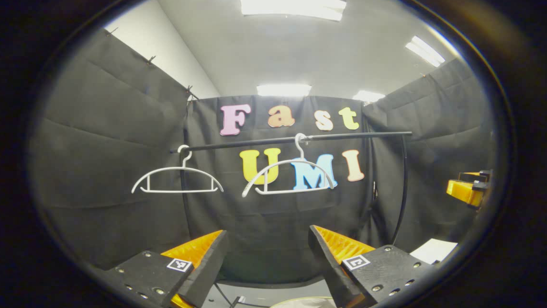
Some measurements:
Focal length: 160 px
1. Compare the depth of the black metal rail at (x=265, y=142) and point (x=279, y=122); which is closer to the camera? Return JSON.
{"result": "black metal rail at (x=265, y=142)"}
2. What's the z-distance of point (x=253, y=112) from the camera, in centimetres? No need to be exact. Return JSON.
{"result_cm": 138}
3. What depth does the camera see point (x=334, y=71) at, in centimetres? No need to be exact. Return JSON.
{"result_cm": 231}
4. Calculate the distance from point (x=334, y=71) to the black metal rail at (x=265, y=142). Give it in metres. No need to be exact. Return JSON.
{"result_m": 2.74}
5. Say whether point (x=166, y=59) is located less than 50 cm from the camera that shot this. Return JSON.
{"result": false}
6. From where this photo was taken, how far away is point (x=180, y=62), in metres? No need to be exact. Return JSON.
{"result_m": 1.46}
